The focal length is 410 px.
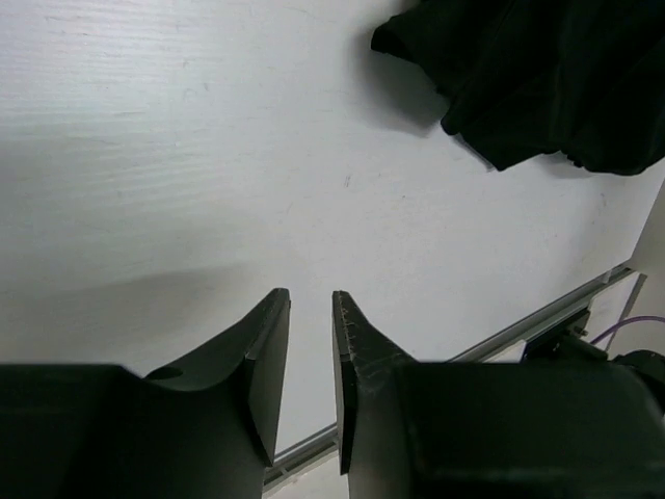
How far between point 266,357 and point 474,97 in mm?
200

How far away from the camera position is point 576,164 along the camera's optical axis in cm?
40.1

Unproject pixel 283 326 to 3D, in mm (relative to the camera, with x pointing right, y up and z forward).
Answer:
(-11, -20, 110)

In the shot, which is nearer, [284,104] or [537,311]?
[284,104]

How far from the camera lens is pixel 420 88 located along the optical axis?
9.51 inches

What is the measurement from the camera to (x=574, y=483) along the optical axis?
28 mm

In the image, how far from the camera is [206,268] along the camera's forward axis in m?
0.203

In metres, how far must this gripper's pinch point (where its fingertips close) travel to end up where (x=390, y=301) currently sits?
0.170

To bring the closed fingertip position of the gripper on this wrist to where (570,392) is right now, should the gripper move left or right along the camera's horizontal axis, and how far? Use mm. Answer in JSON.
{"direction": "right", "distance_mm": 25}

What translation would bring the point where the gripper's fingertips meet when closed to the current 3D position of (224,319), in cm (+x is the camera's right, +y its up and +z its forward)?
(-4.9, -1.9, 7.3)

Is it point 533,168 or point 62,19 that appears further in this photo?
point 533,168

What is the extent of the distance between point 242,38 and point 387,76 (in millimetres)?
87

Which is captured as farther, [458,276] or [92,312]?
[458,276]

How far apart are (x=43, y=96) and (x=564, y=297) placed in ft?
1.988

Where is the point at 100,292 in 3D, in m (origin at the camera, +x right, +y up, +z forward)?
(-0.098, -0.017, 0.176)

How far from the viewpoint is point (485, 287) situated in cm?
39.5

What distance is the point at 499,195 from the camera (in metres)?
0.342

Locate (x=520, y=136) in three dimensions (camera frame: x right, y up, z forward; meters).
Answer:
(0.122, 0.073, 0.252)

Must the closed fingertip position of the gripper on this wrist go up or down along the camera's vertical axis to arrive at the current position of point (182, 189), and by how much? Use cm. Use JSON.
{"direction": "up", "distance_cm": 4.5}

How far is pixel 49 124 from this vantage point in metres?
0.143

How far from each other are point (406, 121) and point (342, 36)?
0.068 metres

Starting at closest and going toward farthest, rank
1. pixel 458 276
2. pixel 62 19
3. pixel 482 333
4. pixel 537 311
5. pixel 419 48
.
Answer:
pixel 62 19
pixel 419 48
pixel 458 276
pixel 482 333
pixel 537 311

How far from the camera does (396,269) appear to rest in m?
0.298

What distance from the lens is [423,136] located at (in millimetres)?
259

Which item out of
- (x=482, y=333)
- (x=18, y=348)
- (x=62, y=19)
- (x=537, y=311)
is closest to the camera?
(x=62, y=19)

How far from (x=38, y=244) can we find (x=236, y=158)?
87 mm

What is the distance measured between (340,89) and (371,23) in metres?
0.036
